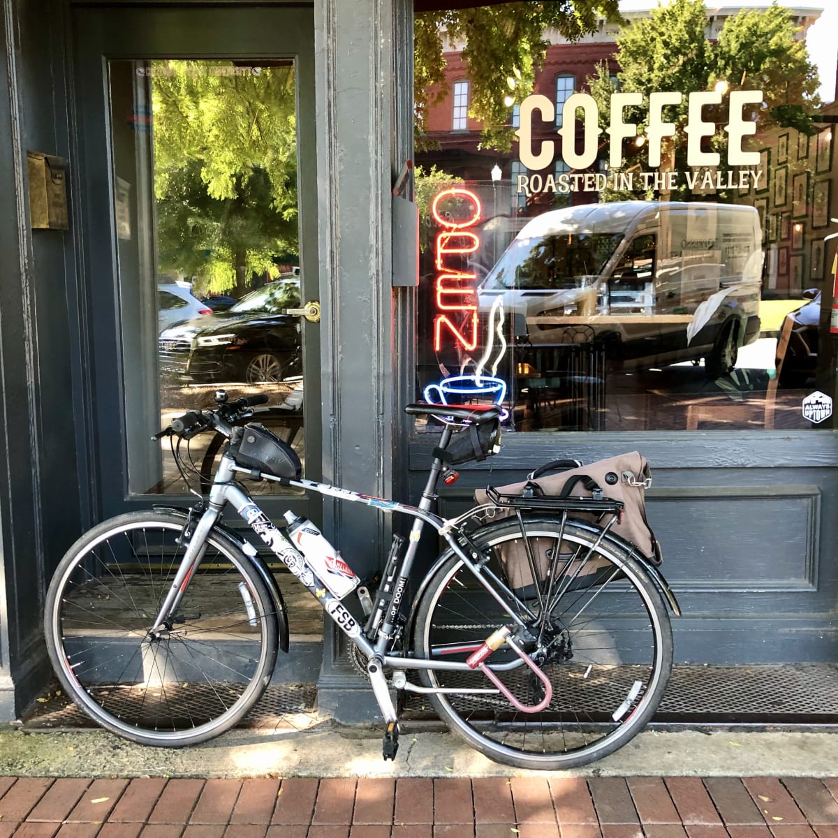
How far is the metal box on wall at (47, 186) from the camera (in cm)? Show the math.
Edges: (47, 154), (49, 230)
True size ~ 29.9 cm
Size in the image = sqrt((49 - 47)**2 + (230 - 154)**2) = 76 px
Focal length ~ 830 px
Distance from the camera = focal length * true size / size in the image = 830 * 29.9 / 76 = 326.5 cm
